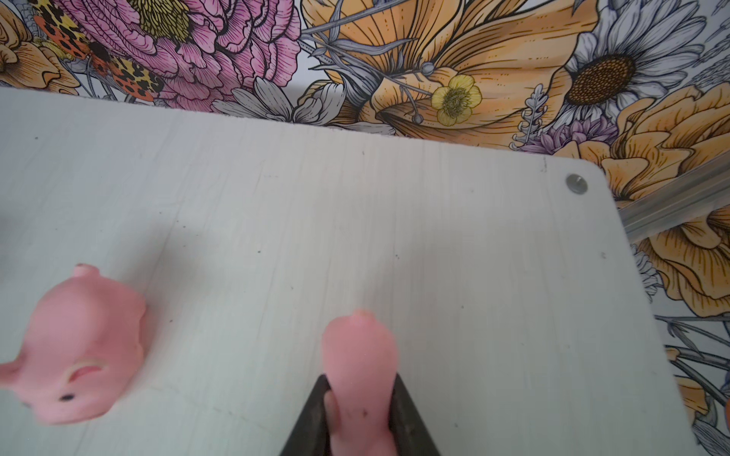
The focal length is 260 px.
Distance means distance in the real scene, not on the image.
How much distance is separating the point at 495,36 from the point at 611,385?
29.4 centimetres

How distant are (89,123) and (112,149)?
1.06 inches

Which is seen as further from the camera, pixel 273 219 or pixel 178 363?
pixel 273 219

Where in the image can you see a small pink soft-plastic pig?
(359,352)

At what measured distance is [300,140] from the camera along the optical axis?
0.155 metres

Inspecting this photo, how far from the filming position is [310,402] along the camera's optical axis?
0.077m

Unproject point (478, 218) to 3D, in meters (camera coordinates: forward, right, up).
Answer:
(0.139, 0.065, 0.011)

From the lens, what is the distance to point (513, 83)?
291 mm

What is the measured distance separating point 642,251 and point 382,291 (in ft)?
1.778

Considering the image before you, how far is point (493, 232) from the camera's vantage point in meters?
0.136

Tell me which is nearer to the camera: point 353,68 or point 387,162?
point 387,162

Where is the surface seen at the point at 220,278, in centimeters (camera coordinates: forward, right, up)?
(12.0, -6.4, -1.6)

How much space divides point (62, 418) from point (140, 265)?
57mm

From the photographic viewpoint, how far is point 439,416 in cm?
10.2

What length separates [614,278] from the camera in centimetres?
12.9

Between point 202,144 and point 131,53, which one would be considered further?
point 131,53

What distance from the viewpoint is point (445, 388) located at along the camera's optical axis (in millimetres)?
106

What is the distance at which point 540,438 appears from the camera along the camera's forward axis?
100mm

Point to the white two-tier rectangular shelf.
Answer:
[434, 217]
